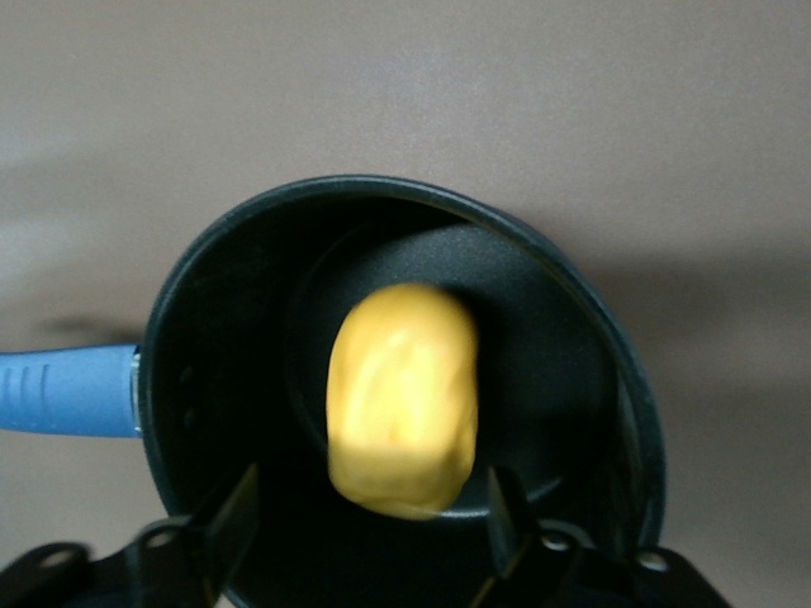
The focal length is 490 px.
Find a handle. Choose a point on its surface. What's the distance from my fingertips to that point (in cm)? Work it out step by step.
Where the fingertips would meet: at (376, 484), depth ≈ 16.4 cm
Handle: at (63, 394), depth ≈ 18.0 cm
Forward = object depth - fingertip depth = 18.0 - 16.4 = 1.6 cm
Right of the fingertips ≈ -11.7 cm
Down from the fingertips ≈ -2.7 cm
Distance = sqrt(forward^2 + right^2 + down^2) = sqrt(1.6^2 + (-11.7)^2 + (-2.7)^2) = 12.1 cm
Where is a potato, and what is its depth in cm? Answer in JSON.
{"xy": [403, 399], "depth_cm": 16.1}
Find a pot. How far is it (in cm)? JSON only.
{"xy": [204, 318], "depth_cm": 18.1}
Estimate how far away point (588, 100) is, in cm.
18.6
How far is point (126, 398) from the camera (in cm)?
18.1
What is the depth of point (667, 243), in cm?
18.8
